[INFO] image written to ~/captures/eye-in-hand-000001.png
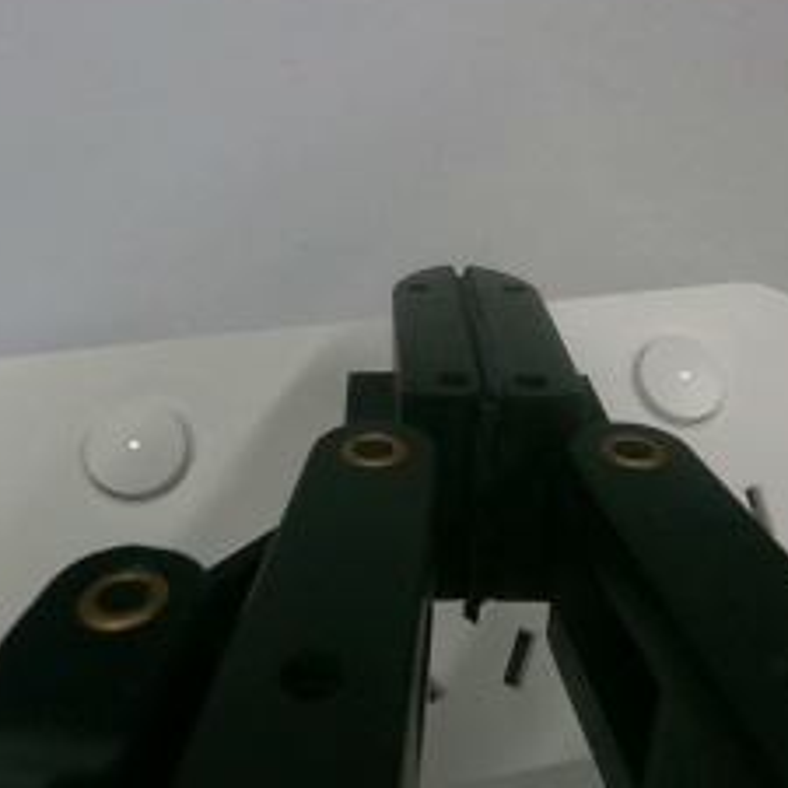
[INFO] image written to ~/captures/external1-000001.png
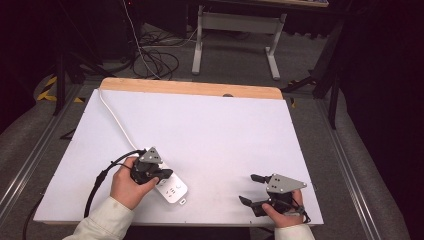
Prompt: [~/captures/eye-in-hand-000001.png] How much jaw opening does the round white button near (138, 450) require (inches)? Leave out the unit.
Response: 0.6

